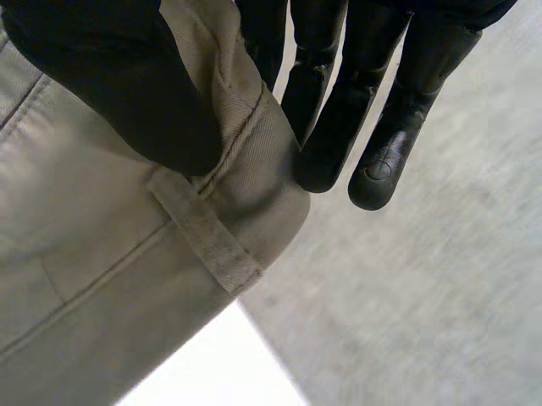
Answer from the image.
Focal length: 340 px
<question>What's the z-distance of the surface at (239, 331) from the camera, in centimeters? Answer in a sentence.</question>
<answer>It's about 72.2 centimetres away.</answer>
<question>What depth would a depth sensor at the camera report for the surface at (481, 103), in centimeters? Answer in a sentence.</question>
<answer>It's about 65.6 centimetres away.</answer>
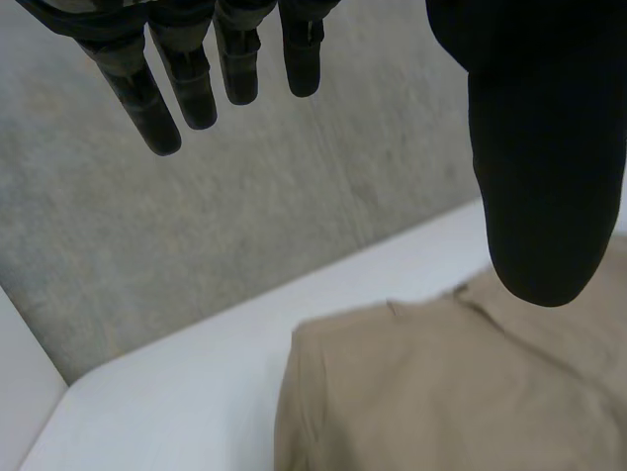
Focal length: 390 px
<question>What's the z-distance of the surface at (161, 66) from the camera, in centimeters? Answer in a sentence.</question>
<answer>It's about 58.5 centimetres away.</answer>
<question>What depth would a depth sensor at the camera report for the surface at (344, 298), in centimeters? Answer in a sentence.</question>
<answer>It's about 58.0 centimetres away.</answer>
